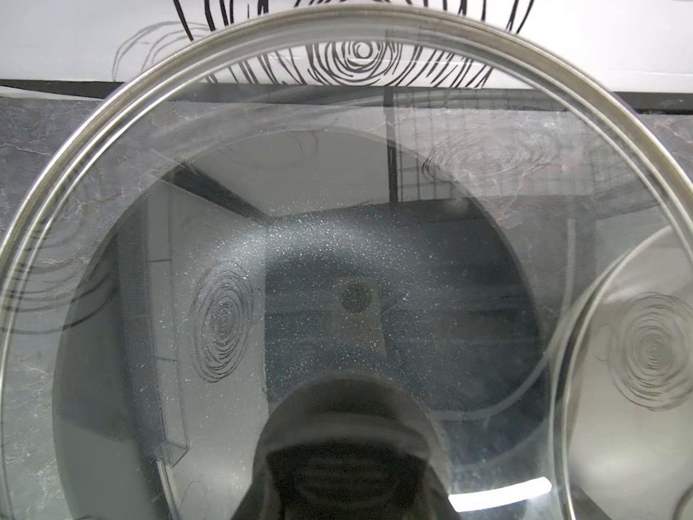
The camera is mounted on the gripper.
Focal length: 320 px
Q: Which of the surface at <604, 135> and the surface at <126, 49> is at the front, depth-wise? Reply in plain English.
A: The nearer one is the surface at <604, 135>.
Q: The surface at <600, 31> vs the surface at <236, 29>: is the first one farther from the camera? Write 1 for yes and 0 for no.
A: 1
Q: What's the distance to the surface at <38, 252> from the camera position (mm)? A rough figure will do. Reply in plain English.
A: The camera is 144 mm from the surface at <38, 252>.
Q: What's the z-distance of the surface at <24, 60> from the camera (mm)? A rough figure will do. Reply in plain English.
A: Close to 320 mm.
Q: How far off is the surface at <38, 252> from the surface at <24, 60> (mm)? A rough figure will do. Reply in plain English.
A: It's about 307 mm.
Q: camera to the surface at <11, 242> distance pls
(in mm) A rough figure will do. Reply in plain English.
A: 126 mm or so.
